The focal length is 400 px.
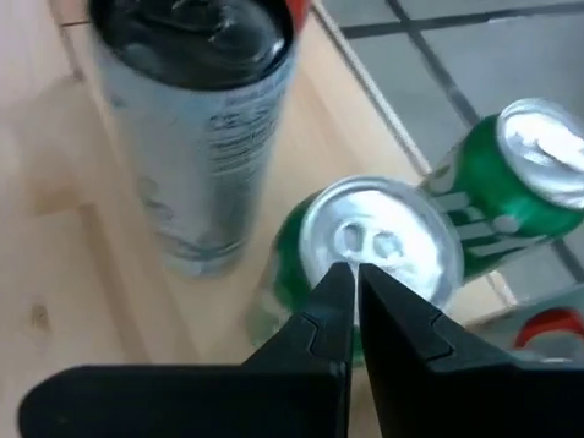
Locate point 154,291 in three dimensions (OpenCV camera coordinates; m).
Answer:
(-0.091, 0.049, 0.274)

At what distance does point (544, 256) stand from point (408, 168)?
1337mm

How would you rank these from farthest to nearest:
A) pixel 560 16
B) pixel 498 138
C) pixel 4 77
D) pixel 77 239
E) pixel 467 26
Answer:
pixel 560 16 → pixel 467 26 → pixel 4 77 → pixel 77 239 → pixel 498 138

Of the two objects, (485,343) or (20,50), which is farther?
(20,50)

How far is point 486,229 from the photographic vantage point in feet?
0.564

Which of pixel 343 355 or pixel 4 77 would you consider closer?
pixel 343 355

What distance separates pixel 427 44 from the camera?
1.738 meters

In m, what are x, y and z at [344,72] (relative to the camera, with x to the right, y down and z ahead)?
(0.046, -0.125, 0.337)

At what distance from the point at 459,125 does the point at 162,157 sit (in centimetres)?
164.2

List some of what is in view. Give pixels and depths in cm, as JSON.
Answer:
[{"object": "green can", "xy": [364, 244], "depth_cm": 10.6}]

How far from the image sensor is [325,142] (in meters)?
0.298

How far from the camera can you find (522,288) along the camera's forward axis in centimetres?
127.3

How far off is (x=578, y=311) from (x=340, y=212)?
11.4cm

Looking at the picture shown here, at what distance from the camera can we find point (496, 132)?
16.2 centimetres

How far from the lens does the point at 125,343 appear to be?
25.8 centimetres

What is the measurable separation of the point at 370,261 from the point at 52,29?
1.229 ft

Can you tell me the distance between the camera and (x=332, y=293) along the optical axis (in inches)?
3.29

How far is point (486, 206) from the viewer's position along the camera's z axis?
0.545 feet
